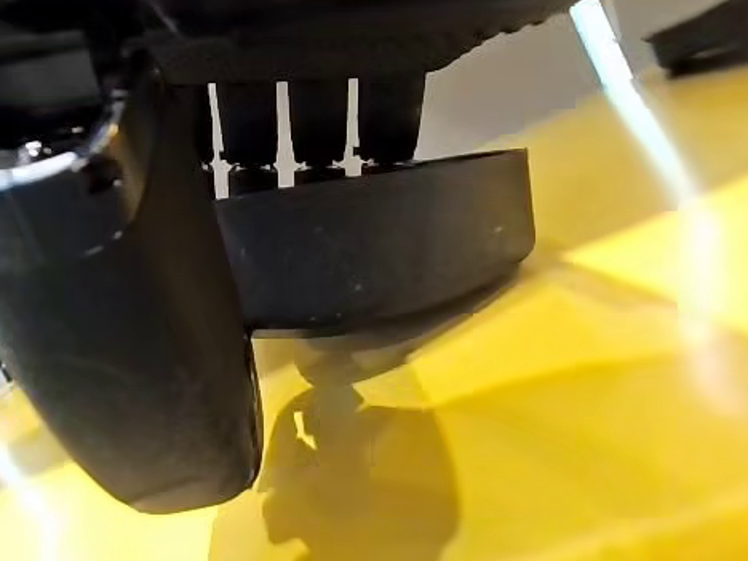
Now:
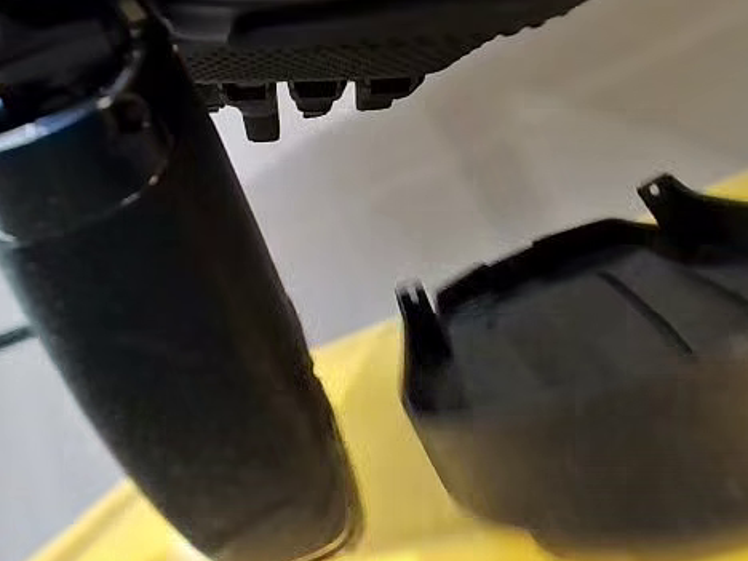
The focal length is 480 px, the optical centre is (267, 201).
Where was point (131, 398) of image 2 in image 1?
on the gripper
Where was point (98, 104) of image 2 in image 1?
moved
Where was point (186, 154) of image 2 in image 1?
on the gripper
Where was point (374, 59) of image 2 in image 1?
on the gripper
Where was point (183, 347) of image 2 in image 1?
on the gripper
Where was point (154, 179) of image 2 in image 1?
on the gripper
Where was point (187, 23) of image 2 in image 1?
on the gripper
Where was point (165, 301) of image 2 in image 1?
on the gripper
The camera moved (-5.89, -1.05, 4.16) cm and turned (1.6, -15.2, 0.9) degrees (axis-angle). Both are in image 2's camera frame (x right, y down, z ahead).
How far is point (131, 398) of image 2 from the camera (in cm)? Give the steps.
In image 1: it moves with the camera, so can't triangulate
Depth by eye ≈ 6.5 cm
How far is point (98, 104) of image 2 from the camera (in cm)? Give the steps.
In image 1: it moved, so can't triangulate
Depth by eye ≈ 5.5 cm
